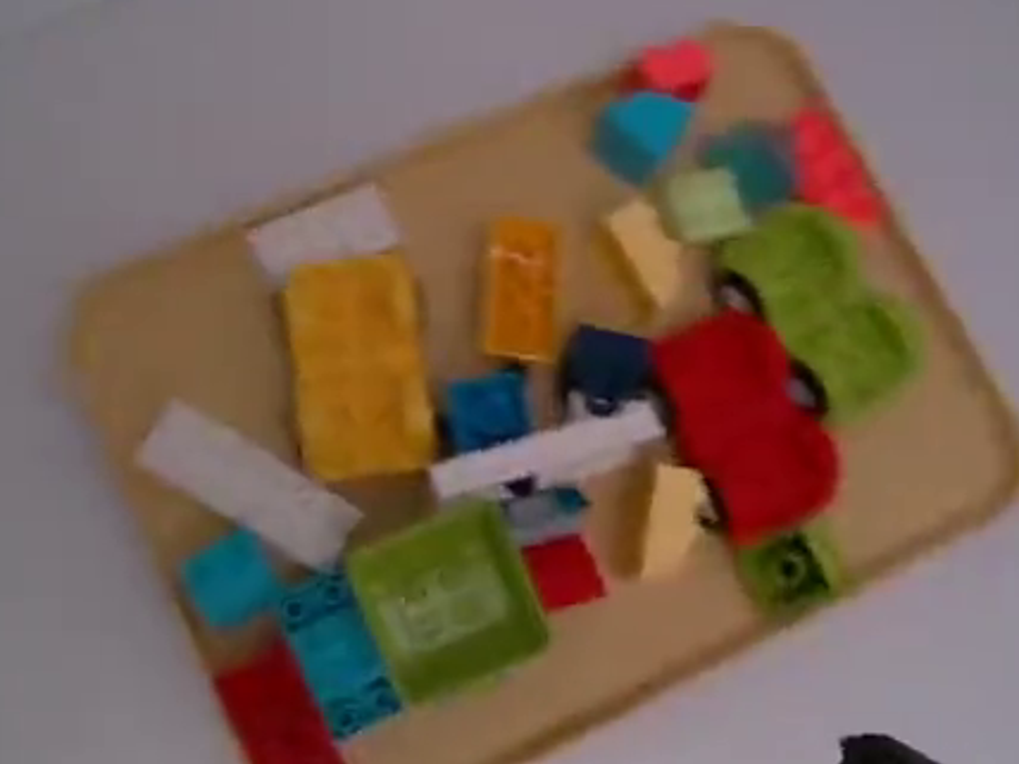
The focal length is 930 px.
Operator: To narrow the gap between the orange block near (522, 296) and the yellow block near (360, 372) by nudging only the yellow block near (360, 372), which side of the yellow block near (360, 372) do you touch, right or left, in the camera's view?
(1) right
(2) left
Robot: (2)
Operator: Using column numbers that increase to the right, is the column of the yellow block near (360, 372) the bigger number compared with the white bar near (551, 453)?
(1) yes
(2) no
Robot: (2)
